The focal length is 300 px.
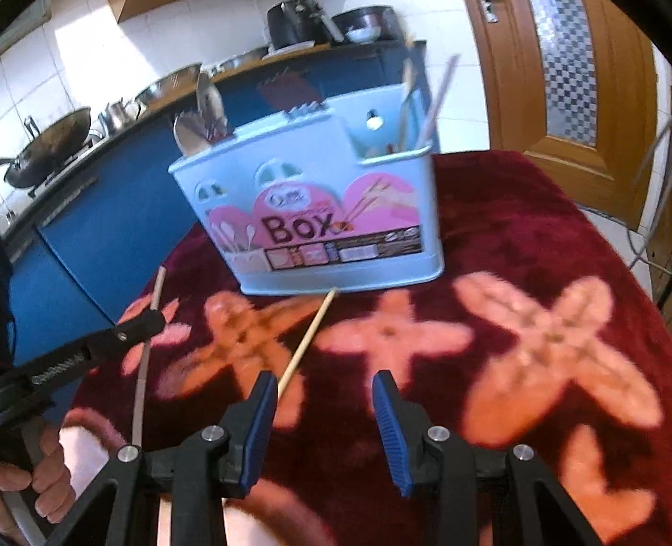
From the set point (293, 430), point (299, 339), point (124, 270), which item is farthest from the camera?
point (124, 270)

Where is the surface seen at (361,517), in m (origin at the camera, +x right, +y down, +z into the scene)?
(0.014, 0.116, 0.105)

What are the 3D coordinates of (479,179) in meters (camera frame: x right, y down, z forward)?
(0.183, -0.123, 0.334)

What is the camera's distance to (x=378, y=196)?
18.6 centimetres

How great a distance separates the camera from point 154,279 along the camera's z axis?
1.198ft

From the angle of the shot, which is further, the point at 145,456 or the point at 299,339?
the point at 299,339

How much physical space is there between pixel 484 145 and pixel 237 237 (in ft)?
4.972

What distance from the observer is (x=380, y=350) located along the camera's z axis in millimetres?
183

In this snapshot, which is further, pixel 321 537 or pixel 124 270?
pixel 124 270

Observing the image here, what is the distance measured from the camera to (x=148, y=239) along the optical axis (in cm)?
58.2

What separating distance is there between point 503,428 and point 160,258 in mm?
719

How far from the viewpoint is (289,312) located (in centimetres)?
23.5

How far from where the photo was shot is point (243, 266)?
0.253 meters

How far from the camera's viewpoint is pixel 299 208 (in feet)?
0.647

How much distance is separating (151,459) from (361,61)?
119.5 centimetres

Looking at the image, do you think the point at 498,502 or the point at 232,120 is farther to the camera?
the point at 232,120

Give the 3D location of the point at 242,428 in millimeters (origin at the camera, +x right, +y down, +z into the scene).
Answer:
(-27, 45, 74)

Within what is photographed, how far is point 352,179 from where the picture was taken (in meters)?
0.179

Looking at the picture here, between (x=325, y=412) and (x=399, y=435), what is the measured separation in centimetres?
9.0

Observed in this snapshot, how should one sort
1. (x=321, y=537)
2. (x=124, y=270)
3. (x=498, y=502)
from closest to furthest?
1. (x=498, y=502)
2. (x=321, y=537)
3. (x=124, y=270)

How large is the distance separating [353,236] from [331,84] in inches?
34.19

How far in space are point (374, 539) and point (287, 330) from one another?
158 millimetres

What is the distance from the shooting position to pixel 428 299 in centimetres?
21.0
